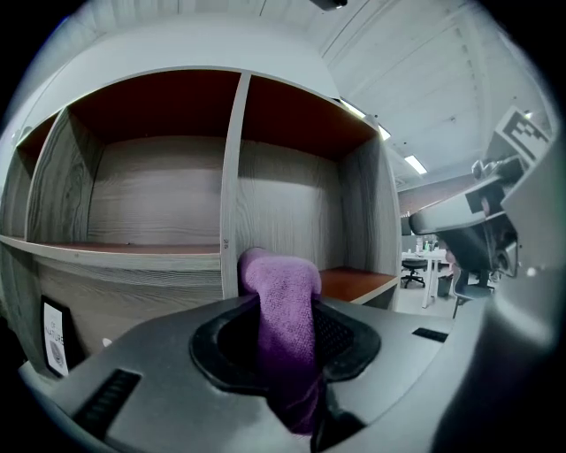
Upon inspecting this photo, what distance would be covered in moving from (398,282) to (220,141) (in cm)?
41.6

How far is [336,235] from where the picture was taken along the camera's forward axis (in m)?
0.299

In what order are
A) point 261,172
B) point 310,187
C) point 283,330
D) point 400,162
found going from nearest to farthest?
point 283,330 < point 261,172 < point 310,187 < point 400,162

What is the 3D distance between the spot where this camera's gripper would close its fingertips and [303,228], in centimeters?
16.9

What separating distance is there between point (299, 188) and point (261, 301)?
235mm

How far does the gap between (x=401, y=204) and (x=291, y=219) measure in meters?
5.485

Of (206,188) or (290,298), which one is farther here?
(206,188)

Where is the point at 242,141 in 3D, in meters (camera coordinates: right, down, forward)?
(-0.078, -0.169, 0.234)

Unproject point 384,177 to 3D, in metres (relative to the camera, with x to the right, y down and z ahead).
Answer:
(0.188, -0.089, 0.203)

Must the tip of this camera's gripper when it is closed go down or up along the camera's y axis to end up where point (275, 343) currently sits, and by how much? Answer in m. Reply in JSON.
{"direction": "down", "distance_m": 0.024}

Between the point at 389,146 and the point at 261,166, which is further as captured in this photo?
the point at 389,146

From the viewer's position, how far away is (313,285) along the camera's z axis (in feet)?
0.307

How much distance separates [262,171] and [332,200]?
17.3cm

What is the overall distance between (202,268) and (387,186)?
0.288 meters

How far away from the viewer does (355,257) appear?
10.69 inches

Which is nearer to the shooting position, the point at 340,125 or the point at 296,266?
the point at 296,266

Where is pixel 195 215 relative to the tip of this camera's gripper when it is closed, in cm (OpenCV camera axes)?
(-15.2, -7.0, 8.7)

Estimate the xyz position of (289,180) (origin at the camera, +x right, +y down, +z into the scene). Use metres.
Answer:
(0.015, -0.092, 0.265)

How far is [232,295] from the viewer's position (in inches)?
3.82

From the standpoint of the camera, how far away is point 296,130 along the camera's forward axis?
216mm

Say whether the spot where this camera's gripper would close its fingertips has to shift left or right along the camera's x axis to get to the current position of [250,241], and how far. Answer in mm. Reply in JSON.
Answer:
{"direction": "left", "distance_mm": 63}

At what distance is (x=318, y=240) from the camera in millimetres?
280

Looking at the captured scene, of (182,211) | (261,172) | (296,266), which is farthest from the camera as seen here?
(261,172)

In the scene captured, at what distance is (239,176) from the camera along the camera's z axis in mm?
228

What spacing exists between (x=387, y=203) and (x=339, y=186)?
0.137 meters

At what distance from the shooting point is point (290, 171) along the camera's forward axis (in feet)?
0.878

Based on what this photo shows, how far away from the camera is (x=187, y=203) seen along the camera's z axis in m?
0.194
